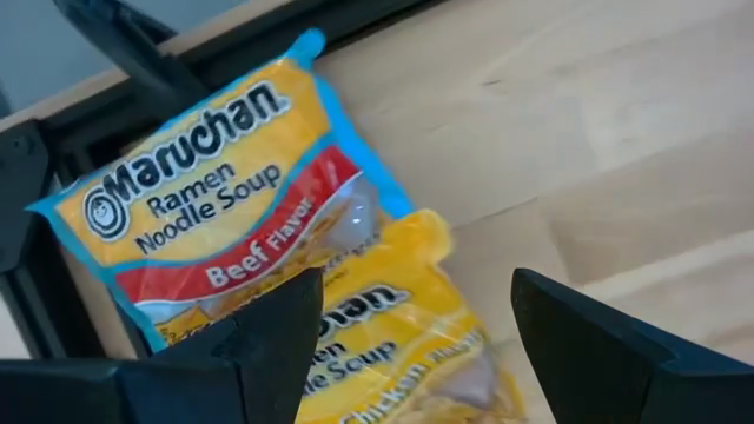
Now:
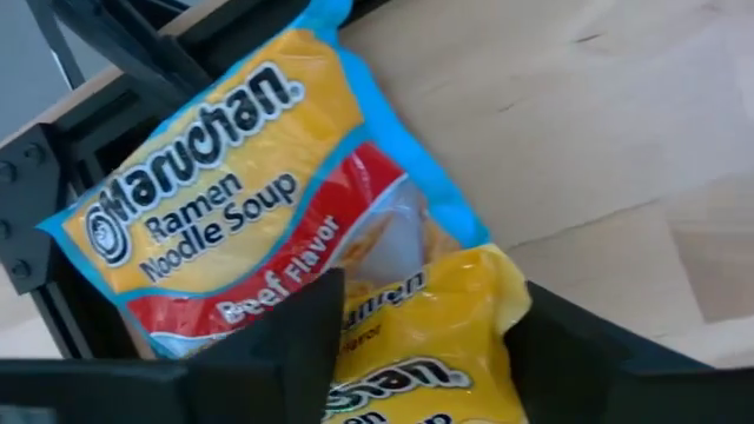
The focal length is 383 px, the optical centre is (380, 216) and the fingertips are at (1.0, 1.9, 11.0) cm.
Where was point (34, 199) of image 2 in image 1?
[19, 185]
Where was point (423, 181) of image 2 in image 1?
[374, 177]
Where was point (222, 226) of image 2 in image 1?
[215, 205]
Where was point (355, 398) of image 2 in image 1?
[326, 325]
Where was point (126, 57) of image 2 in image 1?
[135, 65]
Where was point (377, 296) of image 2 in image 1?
[343, 252]
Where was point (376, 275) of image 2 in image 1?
[338, 244]
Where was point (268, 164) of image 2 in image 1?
[258, 157]
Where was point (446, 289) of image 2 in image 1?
[394, 241]
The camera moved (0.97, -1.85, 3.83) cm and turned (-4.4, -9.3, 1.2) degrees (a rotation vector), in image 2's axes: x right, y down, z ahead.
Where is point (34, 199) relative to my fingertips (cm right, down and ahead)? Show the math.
Same point in image 1: (19, 185)
Lens distortion: small
With the camera's turn undone = (19, 185) rotated by (4.4, 9.3, -1.2) degrees = (119, 167)
Parallax in x = 119 - 34 = 85 px
Pixels from centre = 119 - 380 = -261 px
Depth = (focal length × move right - pixels from centre × move ahead) / parallax = (383 × 0.97 - (-261) × 3.83) / 85 = (371.51 - (-999.63)) / 85 = 1371.14 / 85 = 16.1 cm
Right of the camera ≈ -14.7 cm
Down from the camera ≈ -0.7 cm
From the fingertips = (right, down, depth) - fingertips = (-14.7, -0.7, 16.1) - (1.0, 1.9, 11.0) = (-15.7, -2.6, 5.1) cm
Between the fingers? no
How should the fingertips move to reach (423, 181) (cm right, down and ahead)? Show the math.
Same point in image 1: (374, 177)
Lens distortion: small
With the camera's turn undone = (374, 177) rotated by (4.4, 9.3, -1.2) degrees = (436, 146)
Parallax in y = 146 - 181 = -35 px
Pixels from centre = 146 - 216 = -70 px
Depth = (focal length × move down - pixels from centre × move ahead) / parallax = (383 × (-1.85) - (-70) × 3.83) / (-35) = (-708.55 - (-268.1)) / (-35) = -440.45 / (-35) = 12.6 cm
Right of the camera = (x - centre x) × depth / focal length = (423 - 380) × 12.6 / 383 = 1.4 cm
Down from the camera = (y - centre y) × depth / focal length = (181 - 216) × 12.6 / 383 = -1.2 cm
From the fingertips = (right, down, depth) - fingertips = (1.4, -1.2, 12.6) - (1.0, 1.9, 11.0) = (0.4, -3.1, 1.6) cm
Between the fingers? no
